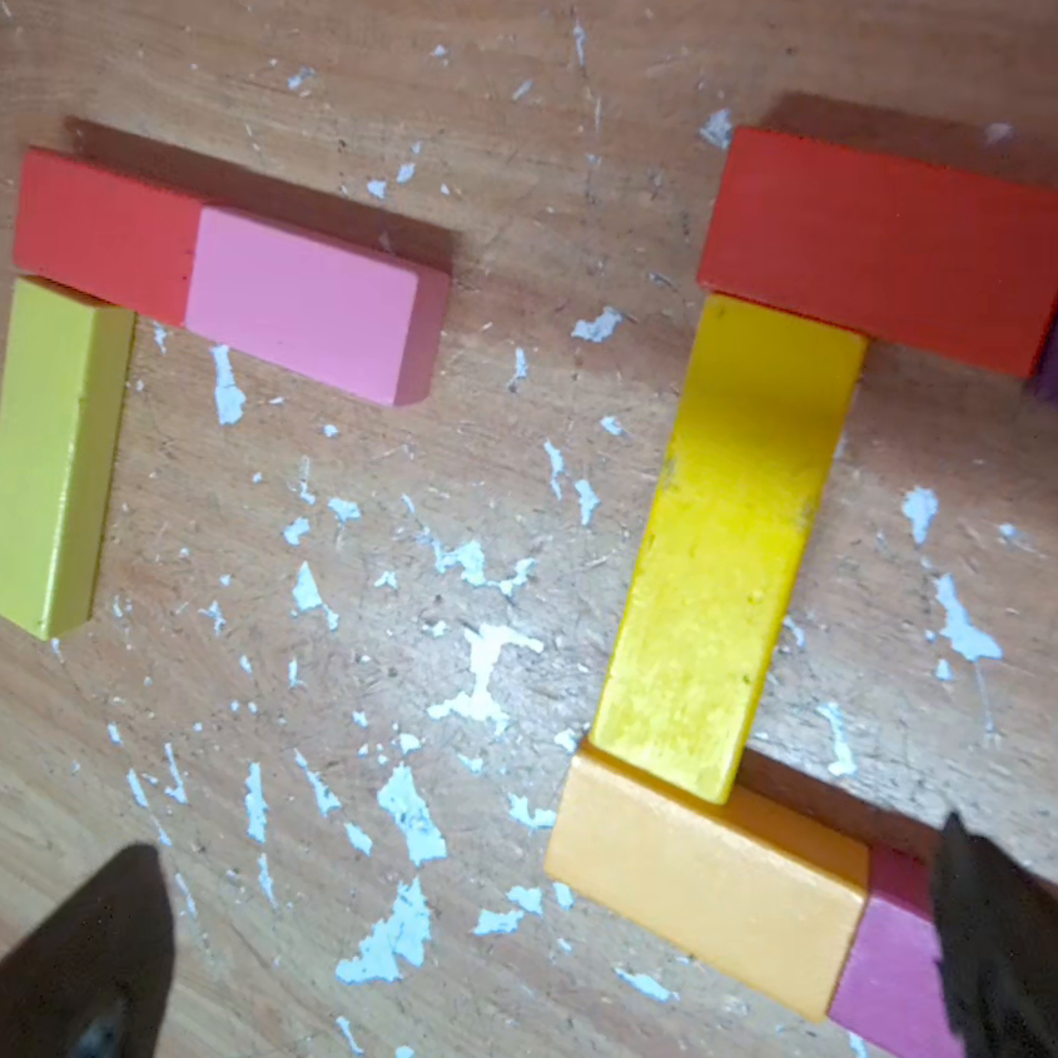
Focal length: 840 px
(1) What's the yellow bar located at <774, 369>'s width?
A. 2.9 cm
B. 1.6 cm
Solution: A
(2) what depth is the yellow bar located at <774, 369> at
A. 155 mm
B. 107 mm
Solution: A
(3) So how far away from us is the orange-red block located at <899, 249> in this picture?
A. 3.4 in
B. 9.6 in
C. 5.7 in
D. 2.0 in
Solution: C
